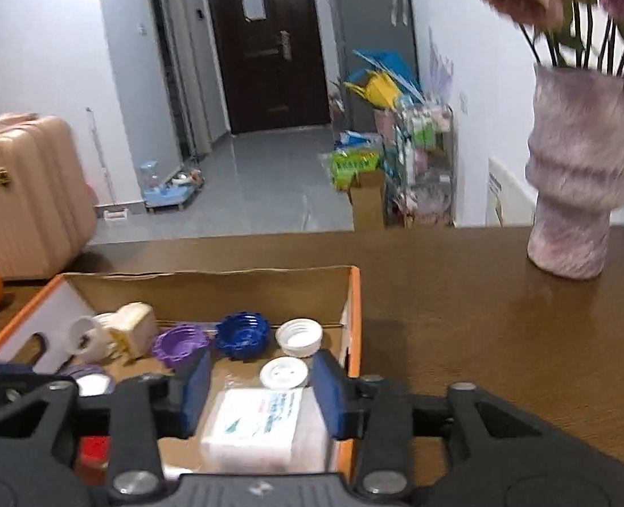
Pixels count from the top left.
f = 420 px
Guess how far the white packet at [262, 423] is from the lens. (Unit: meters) 0.261 m
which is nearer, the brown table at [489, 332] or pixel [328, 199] the brown table at [489, 332]
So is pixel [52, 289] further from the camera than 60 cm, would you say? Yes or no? no
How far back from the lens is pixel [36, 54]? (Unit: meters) 2.280 m
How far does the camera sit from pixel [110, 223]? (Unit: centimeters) 279.8 cm
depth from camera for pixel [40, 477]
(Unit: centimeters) 4.7 cm
